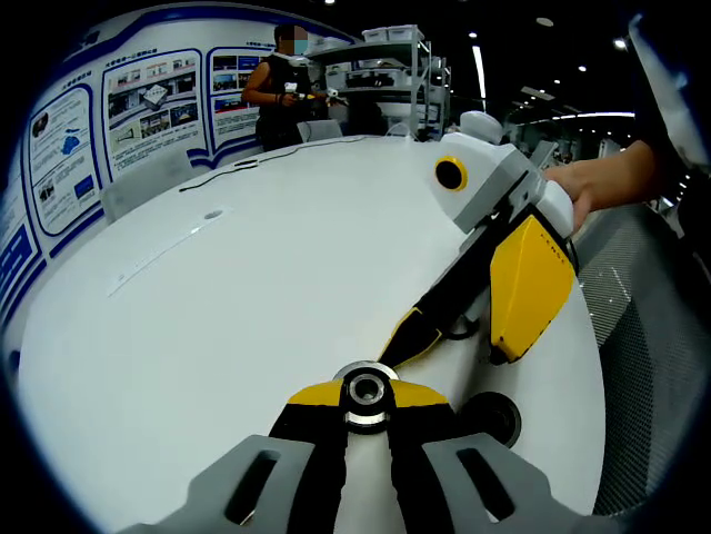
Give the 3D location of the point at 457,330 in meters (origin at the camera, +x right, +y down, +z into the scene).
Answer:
(0.076, 0.046, 0.173)

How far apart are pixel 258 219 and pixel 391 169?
15.64 inches

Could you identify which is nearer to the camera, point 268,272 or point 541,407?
point 541,407

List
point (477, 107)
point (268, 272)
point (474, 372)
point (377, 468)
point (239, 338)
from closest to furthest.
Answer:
1. point (377, 468)
2. point (474, 372)
3. point (239, 338)
4. point (268, 272)
5. point (477, 107)

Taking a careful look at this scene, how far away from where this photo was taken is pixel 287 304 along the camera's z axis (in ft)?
0.650

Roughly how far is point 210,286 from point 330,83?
283.3cm

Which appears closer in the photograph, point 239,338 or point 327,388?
point 327,388

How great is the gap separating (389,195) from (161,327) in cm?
40.4

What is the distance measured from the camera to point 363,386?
122 mm

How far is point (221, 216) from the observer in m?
0.365

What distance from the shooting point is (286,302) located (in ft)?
0.659

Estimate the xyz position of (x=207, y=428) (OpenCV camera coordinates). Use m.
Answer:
(-0.101, 0.102, 0.104)

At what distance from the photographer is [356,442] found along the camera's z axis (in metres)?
0.110

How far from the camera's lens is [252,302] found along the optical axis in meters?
0.199

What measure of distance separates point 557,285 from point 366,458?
129mm

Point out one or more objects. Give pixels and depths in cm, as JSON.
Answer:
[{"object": "metal wheel", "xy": [367, 387], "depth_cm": 12.3}]

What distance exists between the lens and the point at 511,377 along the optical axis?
135 millimetres

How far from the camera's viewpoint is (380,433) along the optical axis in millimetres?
114
